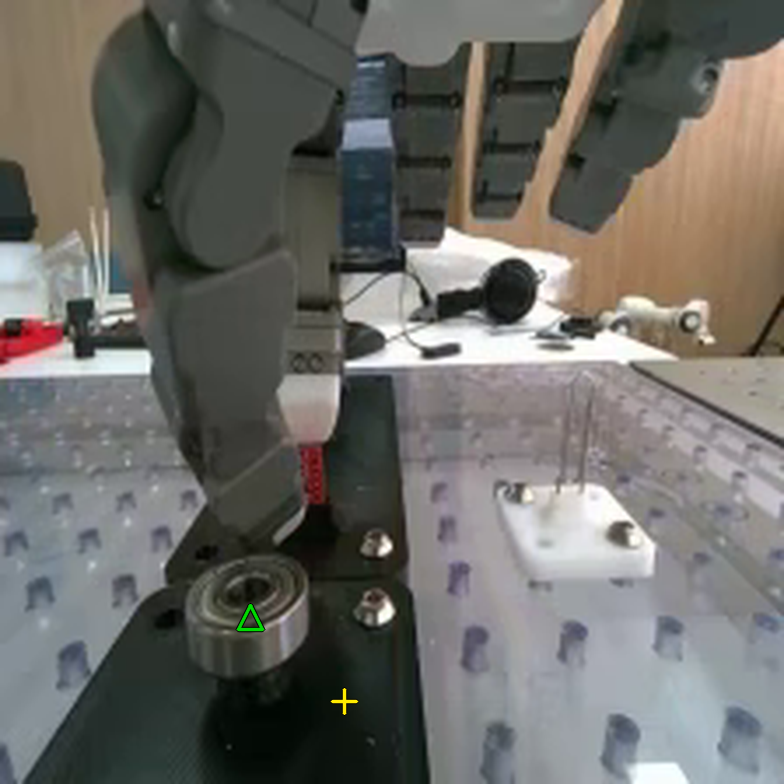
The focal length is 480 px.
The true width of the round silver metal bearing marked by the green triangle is 2.3 cm.
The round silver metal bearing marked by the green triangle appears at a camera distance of 9.0 cm.
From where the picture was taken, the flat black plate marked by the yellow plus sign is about 9.3 cm away.
